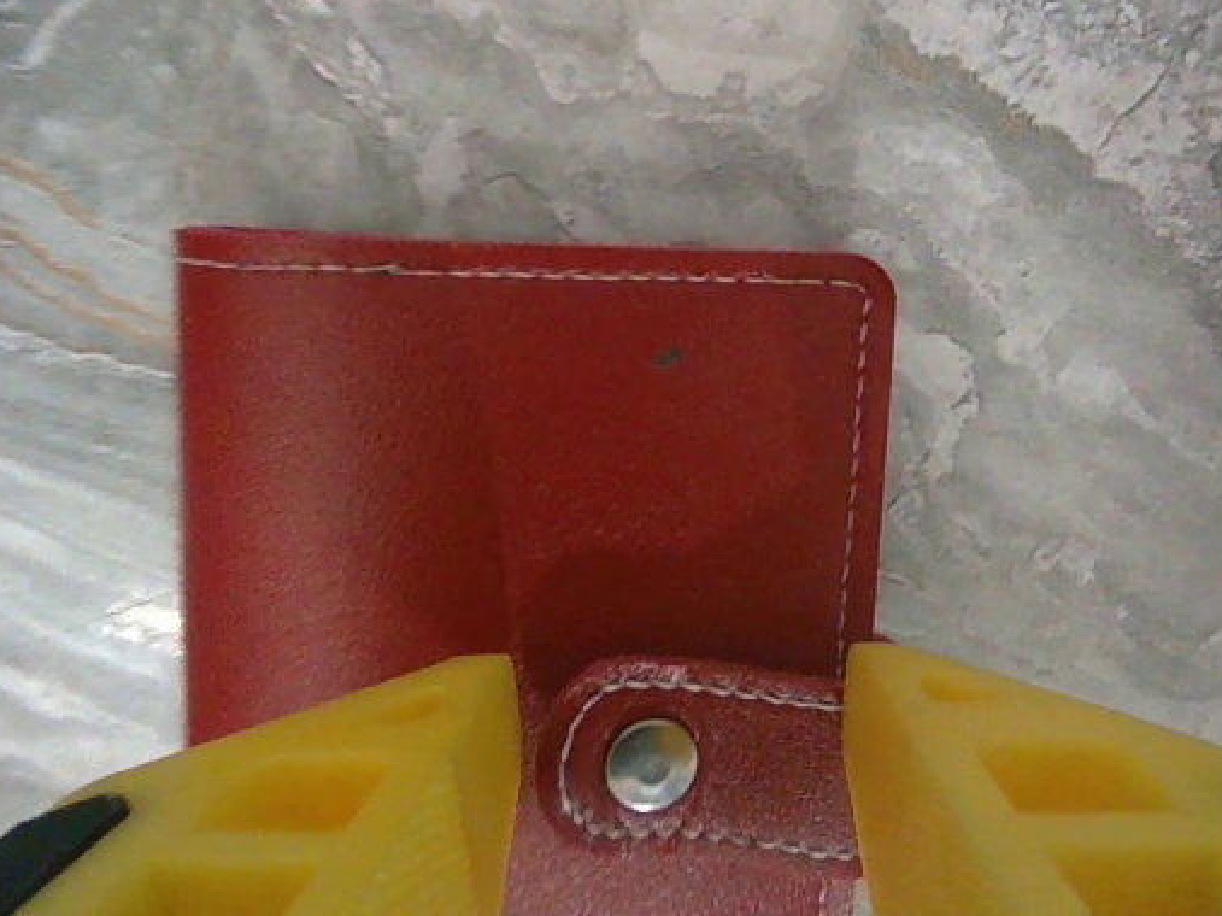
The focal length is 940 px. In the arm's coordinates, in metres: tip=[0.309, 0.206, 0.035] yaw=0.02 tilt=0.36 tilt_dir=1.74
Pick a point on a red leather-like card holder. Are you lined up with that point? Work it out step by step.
Red leather-like card holder: pixel (526, 459)
Where the gripper would land: (685, 677)
Error right in the image ≈ -0.017 m
Error up in the image ≈ 0.022 m
Image right, in the arm's axes = (cos(yaw), sin(yaw)) = (cos(0.02), sin(0.02)) = (1.000, 0.020)
Image up, in the arm's axes = (-sin(yaw), cos(yaw)) = (-0.020, 1.000)
Move = error right × image right + error up × image up = -0.017 × (1.000, 0.020) + 0.022 × (-0.020, 1.000) = (-0.017, 0.022) m
Goal = tip + move = (0.309, 0.206) + (-0.017, 0.022) = (0.292, 0.228) m
Length of the move = √((-0.017)² + 0.022²) = 0.028 m
Lined up (within 0.02 m)? 0.028 ≥ 0.02, so no
